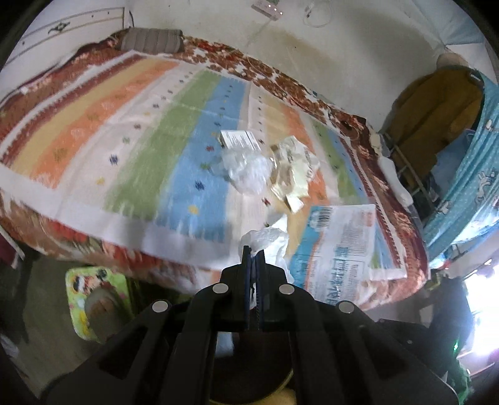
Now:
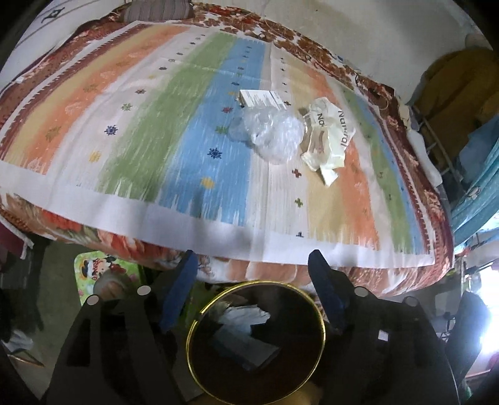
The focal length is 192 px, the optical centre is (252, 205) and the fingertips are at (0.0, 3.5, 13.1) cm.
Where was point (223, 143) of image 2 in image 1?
[206, 178]
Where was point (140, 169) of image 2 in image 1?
[140, 195]
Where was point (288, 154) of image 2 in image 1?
[259, 187]
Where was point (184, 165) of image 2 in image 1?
[175, 195]
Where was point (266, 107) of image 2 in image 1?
[241, 148]
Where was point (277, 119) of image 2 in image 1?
[249, 158]
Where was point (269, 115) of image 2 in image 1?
[244, 155]
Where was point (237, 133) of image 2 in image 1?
[218, 170]
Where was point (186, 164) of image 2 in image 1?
[176, 194]
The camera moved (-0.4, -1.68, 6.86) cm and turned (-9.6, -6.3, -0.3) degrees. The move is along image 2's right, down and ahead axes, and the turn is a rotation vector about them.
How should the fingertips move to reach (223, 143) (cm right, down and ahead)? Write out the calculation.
Same point in image 1: (206, 178)
Lens distortion: small
Corrected for the turn = (206, 178) rotated by (9.6, 6.3, 0.3) degrees = (227, 145)
Disparity in x = 227 - 223 = 4 px, too small to triangulate
Estimated depth: about 30.4 cm
Right of the camera: about -4.8 cm
Down from the camera: about -10.3 cm
From the fingertips = (right, down, depth) - fingertips = (-4.8, -10.3, 30.4) - (0.0, 3.5, 13.1) = (-4.8, -13.8, 17.3) cm
Would closing now pinch that exact spot? no
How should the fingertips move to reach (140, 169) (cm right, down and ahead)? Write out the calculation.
Same point in image 1: (140, 195)
Lens distortion: too large to triangulate
Estimated depth: about 23.0 cm
Right of the camera: about -15.5 cm
Down from the camera: about -5.0 cm
From the fingertips = (right, down, depth) - fingertips = (-15.5, -5.0, 23.0) - (0.0, 3.5, 13.1) = (-15.5, -8.5, 9.9) cm
Would closing now pinch that exact spot? no
